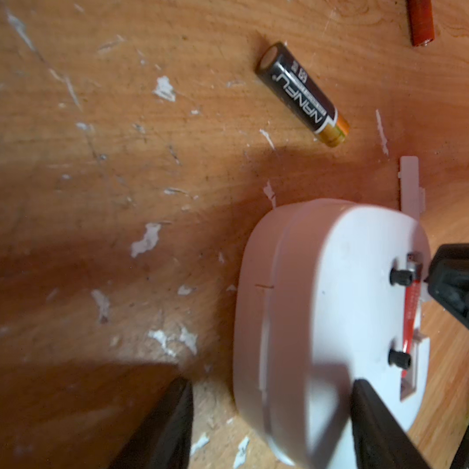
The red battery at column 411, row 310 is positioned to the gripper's right.
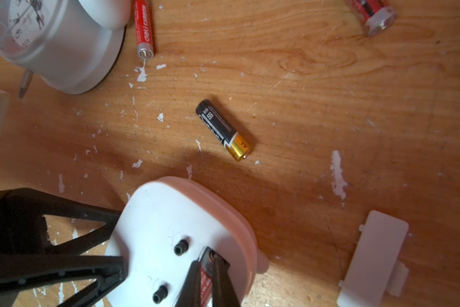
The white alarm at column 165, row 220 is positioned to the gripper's left.
